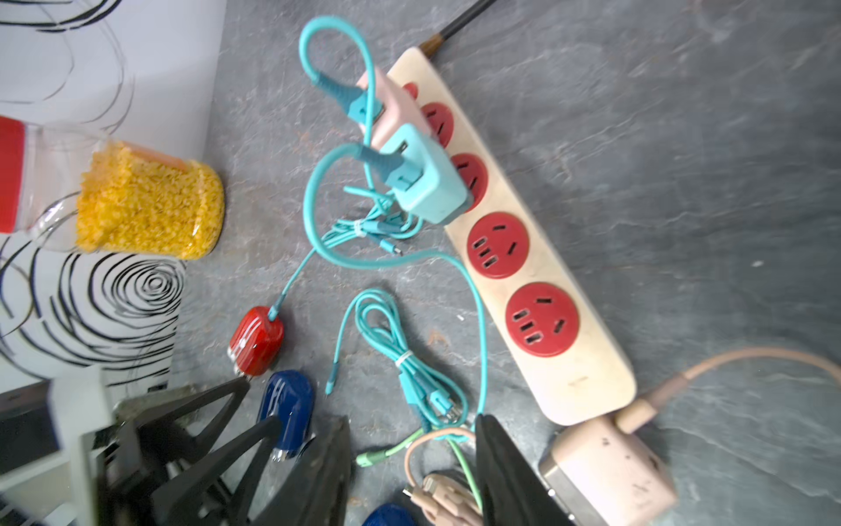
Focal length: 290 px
Q: If the image were mirrored left-to-right, which side would the strip near (587, 378) be on relative to the beige lead near (437, 496), left or right?
A: Left.
Q: Would moving the beige lead near (437, 496) a bit to the right, as the camera sees it, bring it sideways closer to the strip near (587, 378)?
A: Yes.
